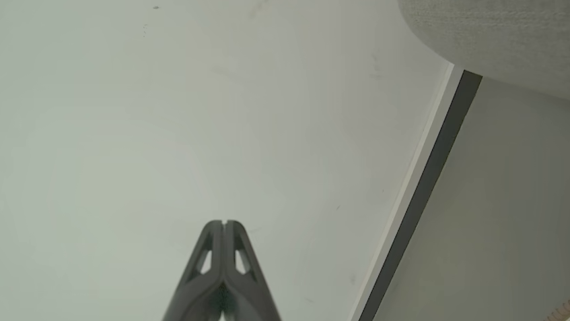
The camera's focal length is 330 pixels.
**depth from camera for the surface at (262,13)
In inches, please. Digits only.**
22.2

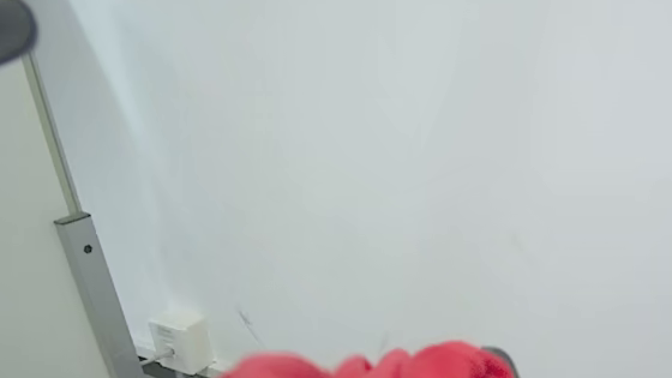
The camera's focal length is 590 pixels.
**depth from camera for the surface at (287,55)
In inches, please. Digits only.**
30.6

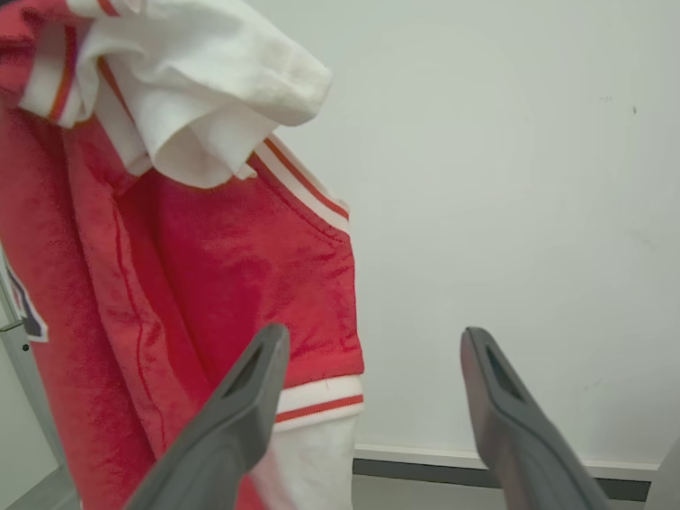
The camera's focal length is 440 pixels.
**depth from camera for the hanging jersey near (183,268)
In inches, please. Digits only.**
7.7

